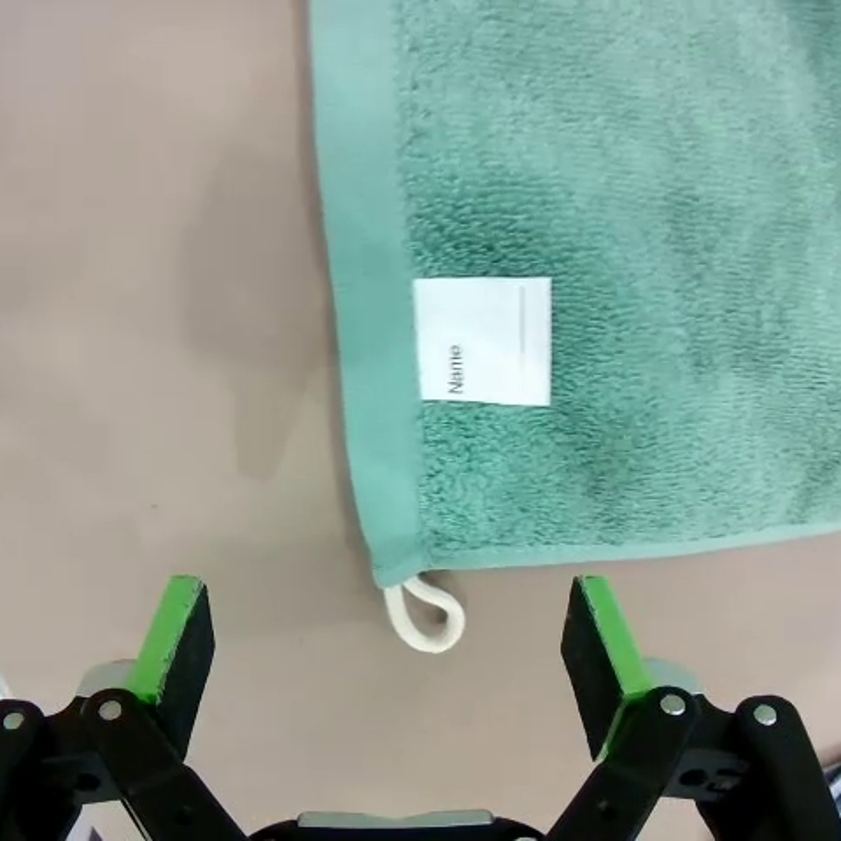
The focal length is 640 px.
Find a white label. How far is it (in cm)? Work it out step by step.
Position in the image: (480, 342)
Edge pixels: (416, 341), (551, 341)
Span in the image = 551 − 416 = 135 px
Physical span ≈ 3.3 cm
Depth = focal length × physical span ÷ span in the image = 640 × 3.3 ÷ 135 = 15.6 cm
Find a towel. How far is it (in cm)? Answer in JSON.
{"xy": [643, 265], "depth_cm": 14.2}
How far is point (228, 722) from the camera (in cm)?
21.5
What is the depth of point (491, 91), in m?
0.12
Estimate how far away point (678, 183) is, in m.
0.13
